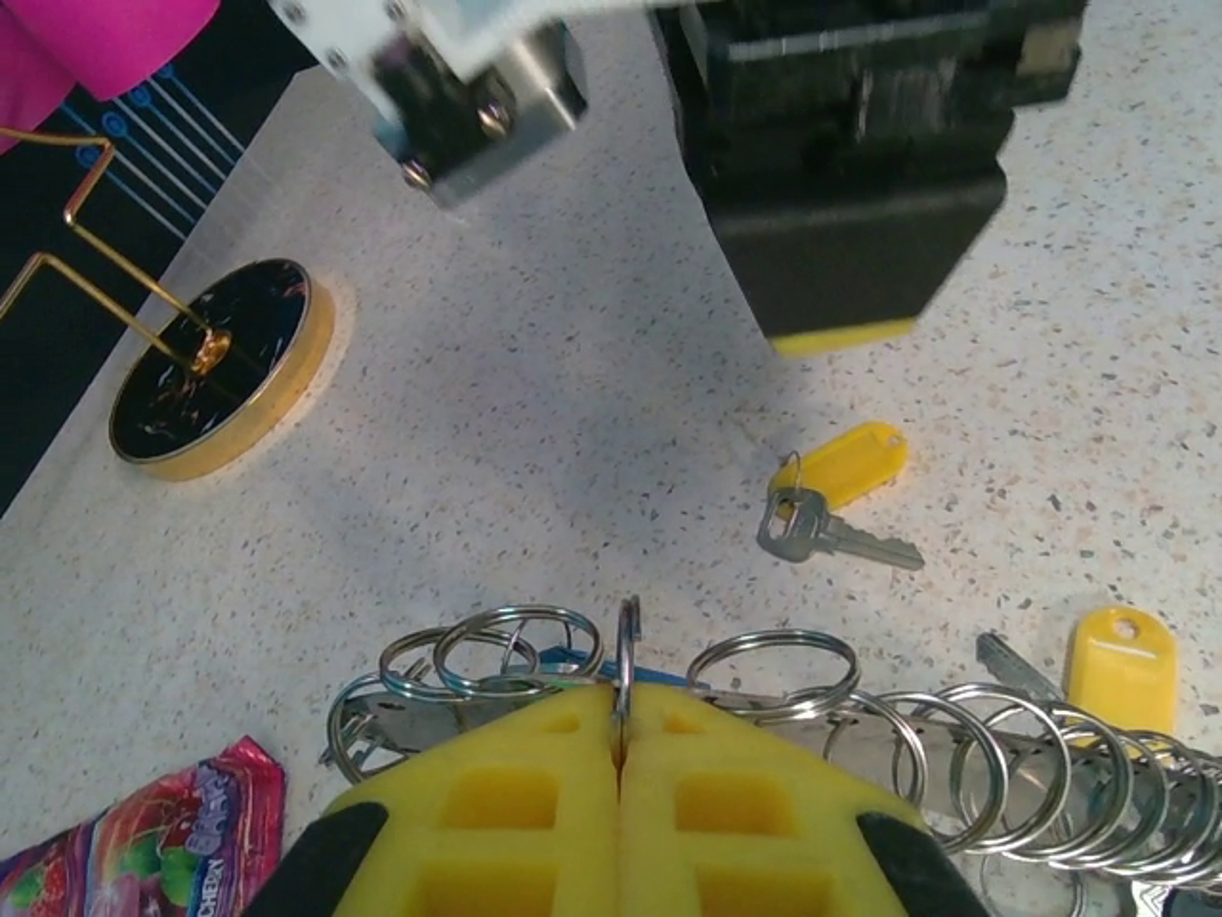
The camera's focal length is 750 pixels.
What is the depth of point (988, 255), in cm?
27.5
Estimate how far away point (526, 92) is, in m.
0.14
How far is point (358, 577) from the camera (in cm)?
32.4
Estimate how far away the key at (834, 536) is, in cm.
24.1
